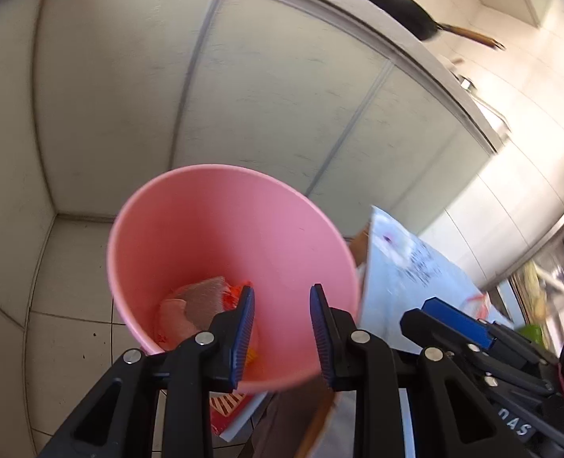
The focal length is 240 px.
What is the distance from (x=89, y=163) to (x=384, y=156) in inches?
31.19

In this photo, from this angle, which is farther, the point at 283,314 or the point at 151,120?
the point at 151,120

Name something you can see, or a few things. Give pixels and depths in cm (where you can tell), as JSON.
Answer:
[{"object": "tiled kitchen floor", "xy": [68, 339]}, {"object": "black pan", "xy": [401, 10]}, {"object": "pink bin", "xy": [222, 248], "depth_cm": 32.3}]

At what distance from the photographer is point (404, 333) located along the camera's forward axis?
4.61 inches

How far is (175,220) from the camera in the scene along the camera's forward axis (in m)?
0.247

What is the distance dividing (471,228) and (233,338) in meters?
1.167

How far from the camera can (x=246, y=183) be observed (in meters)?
0.265

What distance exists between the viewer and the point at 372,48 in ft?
1.277

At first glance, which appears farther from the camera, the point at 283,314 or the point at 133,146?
the point at 133,146

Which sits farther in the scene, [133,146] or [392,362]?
[133,146]

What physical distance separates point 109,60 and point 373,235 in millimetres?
543

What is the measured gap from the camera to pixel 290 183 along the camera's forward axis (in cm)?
66.3

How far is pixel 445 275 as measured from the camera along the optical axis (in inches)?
12.18

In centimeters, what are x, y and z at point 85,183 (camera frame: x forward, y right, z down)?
(47.0, -50.4, -11.9)

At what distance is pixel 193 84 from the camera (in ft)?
1.282

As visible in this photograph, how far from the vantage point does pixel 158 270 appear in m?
0.257

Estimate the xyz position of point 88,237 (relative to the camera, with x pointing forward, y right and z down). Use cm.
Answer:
(55.0, -56.7, 2.4)

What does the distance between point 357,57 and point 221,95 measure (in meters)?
0.297
